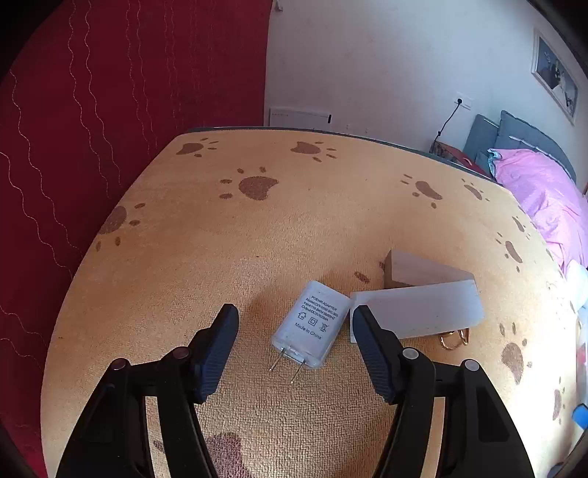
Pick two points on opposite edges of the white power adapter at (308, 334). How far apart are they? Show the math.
Physical size ≈ 2.9 cm
Endpoints: (282, 321), (331, 346)
Size in the image = √((331 - 282)² + (346 - 321)²) = 55 px
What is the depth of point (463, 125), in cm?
114.3
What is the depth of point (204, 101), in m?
0.399
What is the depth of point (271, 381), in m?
0.110
